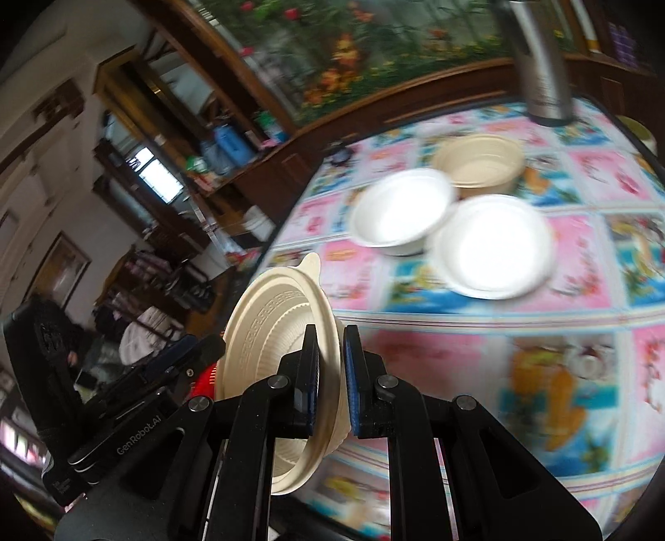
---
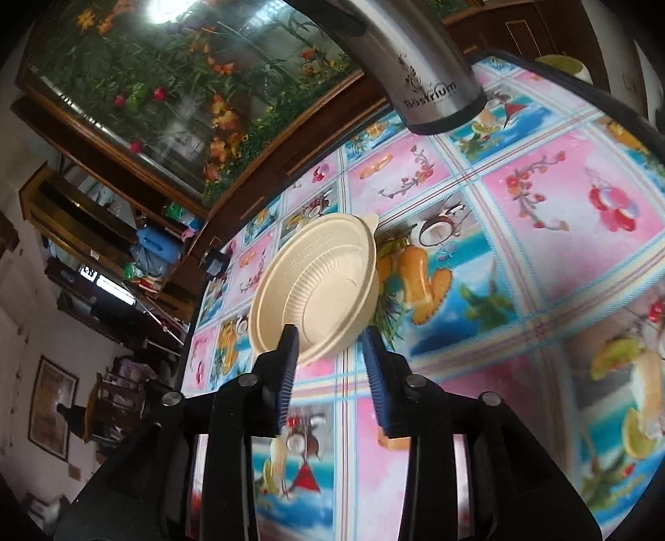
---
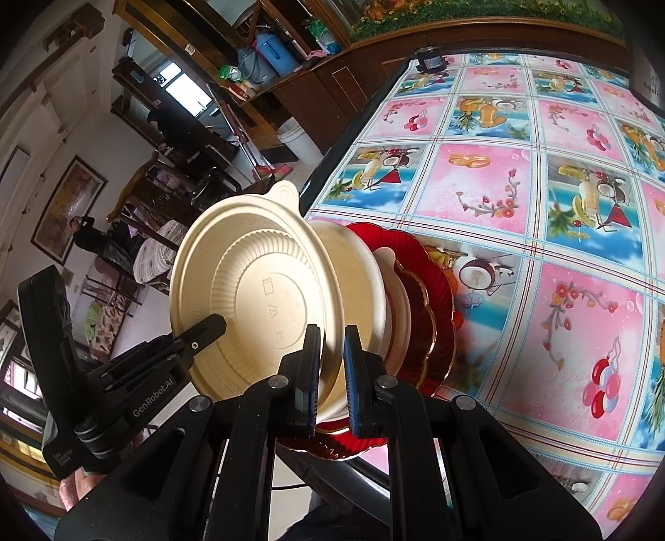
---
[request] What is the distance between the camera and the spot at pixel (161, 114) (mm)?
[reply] 2426 millimetres
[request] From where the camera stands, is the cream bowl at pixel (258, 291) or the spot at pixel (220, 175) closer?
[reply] the cream bowl at pixel (258, 291)
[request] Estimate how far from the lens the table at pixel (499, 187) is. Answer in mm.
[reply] 220 millimetres
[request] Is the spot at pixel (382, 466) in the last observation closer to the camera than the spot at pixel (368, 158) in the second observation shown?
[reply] yes
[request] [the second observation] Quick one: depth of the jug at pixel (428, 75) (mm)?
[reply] 197 millimetres
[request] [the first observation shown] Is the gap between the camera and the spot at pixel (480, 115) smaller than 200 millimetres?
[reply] no
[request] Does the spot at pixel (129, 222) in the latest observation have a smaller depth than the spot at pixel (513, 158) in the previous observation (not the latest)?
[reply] no
